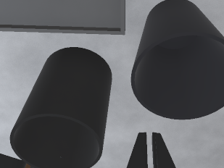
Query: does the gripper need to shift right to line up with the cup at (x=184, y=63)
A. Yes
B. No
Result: A.
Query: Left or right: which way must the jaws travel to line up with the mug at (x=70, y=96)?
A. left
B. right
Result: A.
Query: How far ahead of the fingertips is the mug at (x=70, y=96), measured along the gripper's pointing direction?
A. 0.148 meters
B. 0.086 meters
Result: B.
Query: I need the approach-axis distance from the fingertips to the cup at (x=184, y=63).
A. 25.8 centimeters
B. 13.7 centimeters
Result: B.
